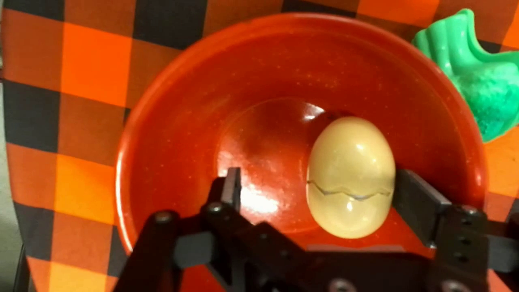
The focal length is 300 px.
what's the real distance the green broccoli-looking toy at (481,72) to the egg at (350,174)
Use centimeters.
6.9

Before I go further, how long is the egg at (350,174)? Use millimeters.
62

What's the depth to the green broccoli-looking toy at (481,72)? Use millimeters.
125

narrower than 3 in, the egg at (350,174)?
yes

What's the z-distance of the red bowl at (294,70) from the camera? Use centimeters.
14.7

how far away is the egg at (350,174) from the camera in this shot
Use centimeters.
14.5

